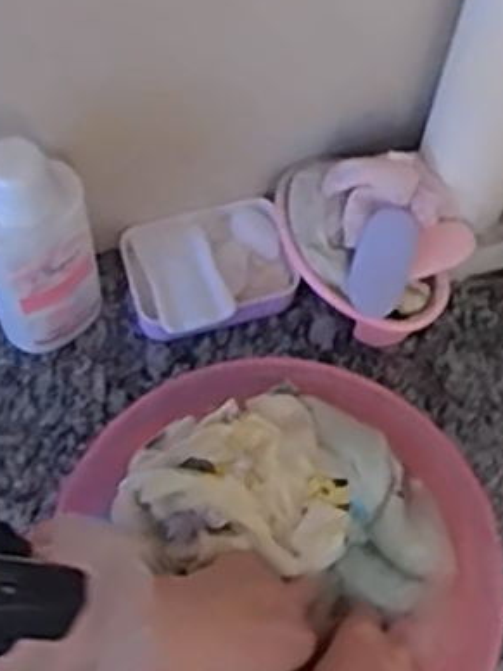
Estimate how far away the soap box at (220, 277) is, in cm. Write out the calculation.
Opposite edges: (129, 288), (283, 250)
True size ~ 12.0 cm
Size in the image = sqrt((283 - 129)**2 + (288 - 250)**2) = 159 px
Focal length ~ 1080 px
Distance = focal length * true size / size in the image = 1080 * 12.0 / 159 = 81.5 cm
